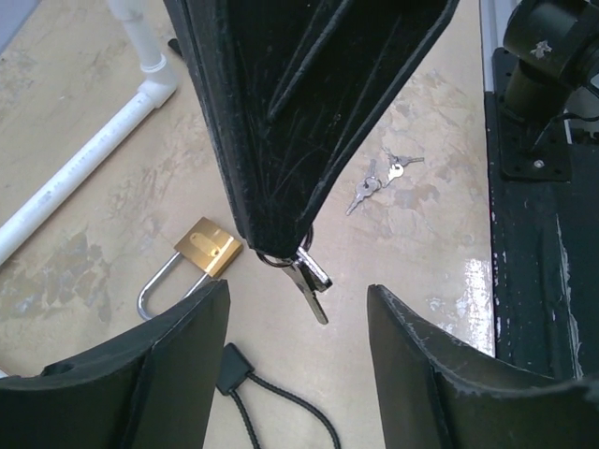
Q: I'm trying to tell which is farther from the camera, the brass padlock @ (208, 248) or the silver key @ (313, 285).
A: the brass padlock
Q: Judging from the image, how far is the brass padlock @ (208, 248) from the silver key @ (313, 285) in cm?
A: 30.3 cm
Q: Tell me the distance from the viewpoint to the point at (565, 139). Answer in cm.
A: 42.3 cm
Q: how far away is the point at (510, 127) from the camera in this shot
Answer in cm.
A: 43.7 cm
